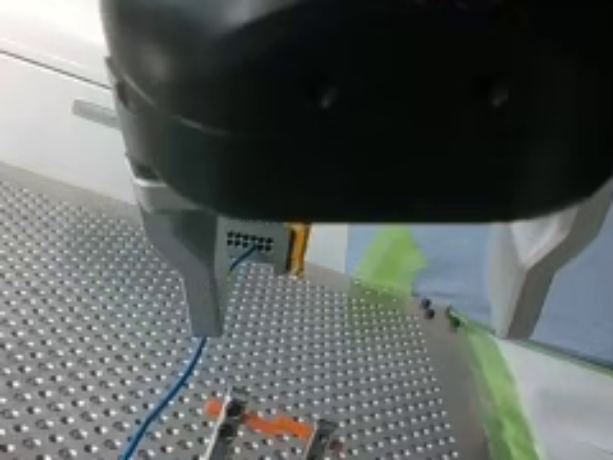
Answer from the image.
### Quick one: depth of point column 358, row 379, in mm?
I'd estimate 626 mm.

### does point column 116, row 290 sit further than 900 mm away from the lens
no

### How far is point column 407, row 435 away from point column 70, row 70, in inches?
It's about 35 in.

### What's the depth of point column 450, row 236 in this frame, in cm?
The depth is 100 cm.

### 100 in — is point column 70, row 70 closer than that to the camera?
yes

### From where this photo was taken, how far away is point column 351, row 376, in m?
0.62 m from the camera.

